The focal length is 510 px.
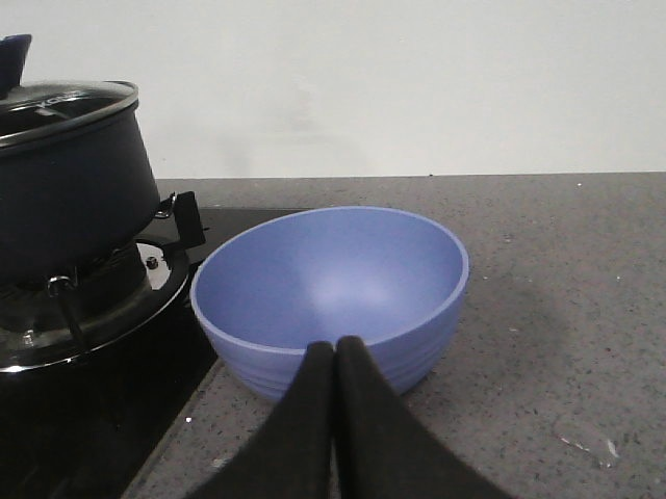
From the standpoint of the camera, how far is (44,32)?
61.9 centimetres

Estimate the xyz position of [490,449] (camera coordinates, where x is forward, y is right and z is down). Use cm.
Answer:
(24.7, 7.4, 10.2)

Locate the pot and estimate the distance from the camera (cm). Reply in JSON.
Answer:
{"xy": [65, 187], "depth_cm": 30.4}

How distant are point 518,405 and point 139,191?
0.904 ft

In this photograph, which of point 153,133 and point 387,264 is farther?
point 153,133

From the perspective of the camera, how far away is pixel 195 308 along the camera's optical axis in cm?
24.9

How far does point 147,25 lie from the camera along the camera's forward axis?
580 mm

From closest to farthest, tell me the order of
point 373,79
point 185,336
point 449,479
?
point 449,479, point 185,336, point 373,79

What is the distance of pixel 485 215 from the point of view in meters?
0.468

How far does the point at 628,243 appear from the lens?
0.398 metres

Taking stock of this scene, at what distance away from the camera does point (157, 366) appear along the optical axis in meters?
0.327

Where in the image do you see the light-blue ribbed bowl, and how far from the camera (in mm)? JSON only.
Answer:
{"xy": [329, 296], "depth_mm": 333}

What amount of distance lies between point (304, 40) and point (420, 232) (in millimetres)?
314

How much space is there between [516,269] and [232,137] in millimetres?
383

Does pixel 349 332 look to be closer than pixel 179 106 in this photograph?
Yes

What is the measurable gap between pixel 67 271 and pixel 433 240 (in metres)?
0.231

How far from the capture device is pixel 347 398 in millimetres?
87

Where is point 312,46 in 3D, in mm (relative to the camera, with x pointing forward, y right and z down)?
(543, -26, -205)

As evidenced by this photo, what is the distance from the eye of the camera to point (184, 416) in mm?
289
